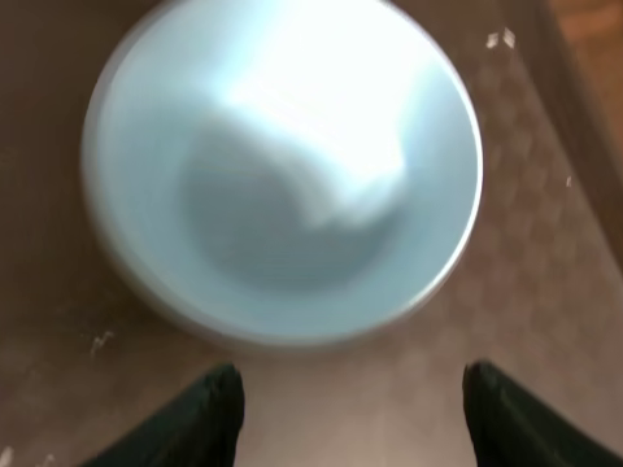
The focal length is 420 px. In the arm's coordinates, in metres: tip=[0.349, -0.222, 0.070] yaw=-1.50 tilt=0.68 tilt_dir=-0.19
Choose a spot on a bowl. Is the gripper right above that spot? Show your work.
Bowl: pixel (282, 157)
Going straight down, the gripper lands at: (308, 356)
Offset right in the image: about -0.014 m
Offset up in the image: about 0.078 m
Image right, in the arm's axes = (cos(yaw), sin(yaw)) = (cos(-1.50), sin(-1.50)) = (0.071, -0.997)
Image up, in the arm's axes = (-sin(yaw), cos(yaw)) = (0.997, 0.071)
Move = offset right * image right + offset up * image up = -0.014 * (0.071, -0.997) + 0.078 * (0.997, 0.071) = (0.077, 0.019) m
Target = tip + move = (0.349, -0.222) + (0.077, 0.019) = (0.426, -0.203) m
Length of the move = sqrt(0.077^2 + 0.019^2) = 0.079 m
Lined up (within 0.02 m)? 0.079 >= 0.02, so no
